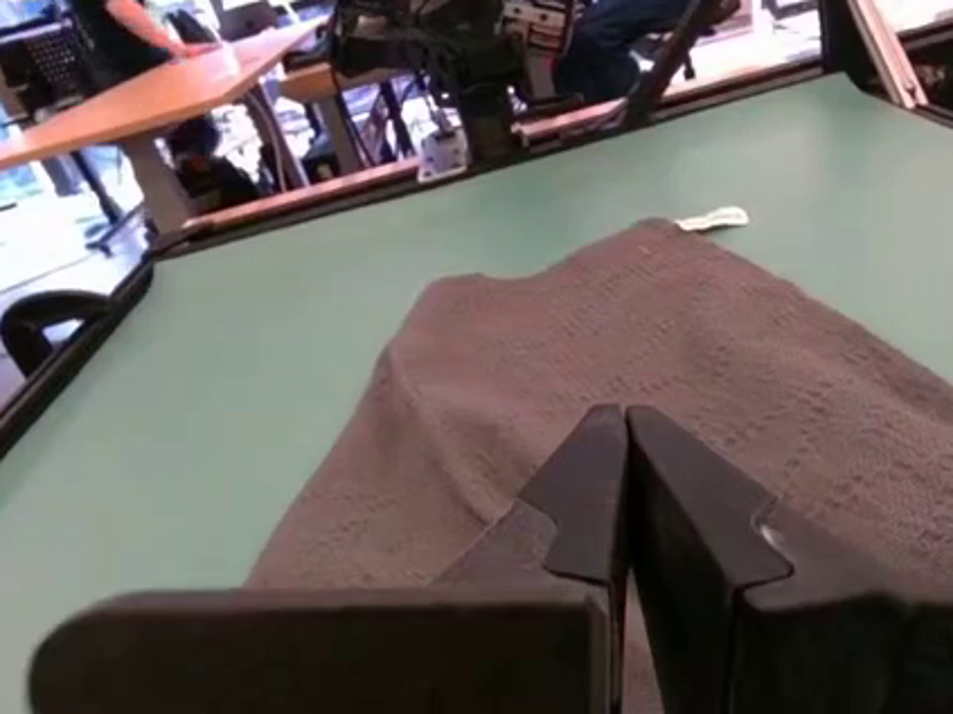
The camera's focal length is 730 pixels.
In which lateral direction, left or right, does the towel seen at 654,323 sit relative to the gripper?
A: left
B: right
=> B
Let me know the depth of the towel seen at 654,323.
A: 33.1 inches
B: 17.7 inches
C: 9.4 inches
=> B
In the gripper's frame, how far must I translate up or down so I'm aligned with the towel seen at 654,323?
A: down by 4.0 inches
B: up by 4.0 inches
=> A
